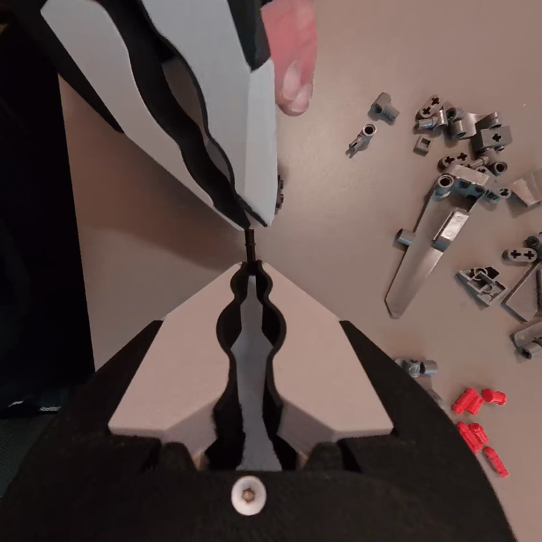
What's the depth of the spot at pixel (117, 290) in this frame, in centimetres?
16.4
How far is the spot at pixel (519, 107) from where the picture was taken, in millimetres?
189
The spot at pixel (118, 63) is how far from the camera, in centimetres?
10.2
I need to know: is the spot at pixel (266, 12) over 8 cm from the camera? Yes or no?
yes
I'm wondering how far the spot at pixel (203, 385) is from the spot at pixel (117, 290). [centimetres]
12.0
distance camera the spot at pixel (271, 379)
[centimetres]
7.3
